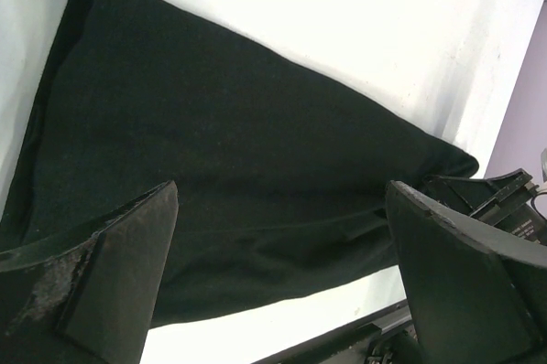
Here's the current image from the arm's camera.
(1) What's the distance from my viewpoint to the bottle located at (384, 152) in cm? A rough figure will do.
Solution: The camera can't see the bottle from here.
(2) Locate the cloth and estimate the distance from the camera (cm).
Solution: (217, 155), 25 cm
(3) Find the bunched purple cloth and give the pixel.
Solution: I don't see any bunched purple cloth in this image.
